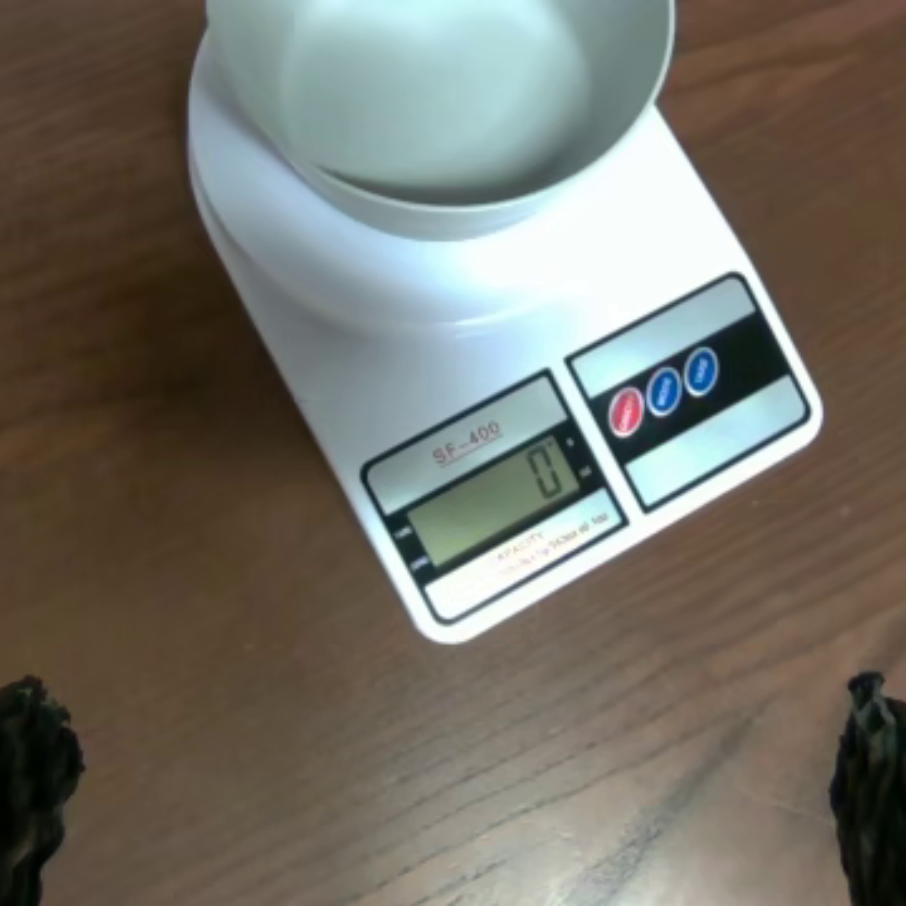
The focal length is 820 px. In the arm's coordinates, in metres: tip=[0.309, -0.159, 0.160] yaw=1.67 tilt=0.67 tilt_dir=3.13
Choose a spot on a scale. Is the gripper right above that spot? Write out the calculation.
Scale: pixel (547, 376)
Where the gripper would land: (410, 669)
Offset right in the picture: about 0.040 m
Offset up in the picture: about 0.090 m
Picture right, in the arm's axes = (cos(yaw), sin(yaw)) = (cos(1.67), sin(1.67)) = (-0.099, 0.995)
Picture up, in the arm's axes = (-sin(yaw), cos(yaw)) = (-0.995, -0.099)
Move = offset right * picture right + offset up * picture up = 0.040 * (-0.099, 0.995) + 0.090 * (-0.995, -0.099) = (-0.094, 0.031) m
Target = tip + move = (0.309, -0.159) + (-0.094, 0.031) = (0.215, -0.128) m
Length of the move = sqrt((-0.094)^2 + 0.031^2) = 0.099 m
Lined up (within 0.02 m)? 0.099 >= 0.02, so no
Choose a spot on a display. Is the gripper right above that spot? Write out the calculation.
Display: pixel (532, 481)
Where the gripper would land: (410, 669)
Offset right in the picture: about 0.036 m
Offset up in the picture: about 0.058 m
Picture right, in the arm's axes = (cos(yaw), sin(yaw)) = (cos(1.67), sin(1.67)) = (-0.099, 0.995)
Picture up, in the arm's axes = (-sin(yaw), cos(yaw)) = (-0.995, -0.099)
Move = offset right * picture right + offset up * picture up = 0.036 * (-0.099, 0.995) + 0.058 * (-0.995, -0.099) = (-0.061, 0.030) m
Target = tip + move = (0.309, -0.159) + (-0.061, 0.030) = (0.248, -0.129) m
Length of the move = sqrt((-0.061)^2 + 0.030^2) = 0.068 m
Lined up (within 0.02 m)? 0.068 >= 0.02, so no
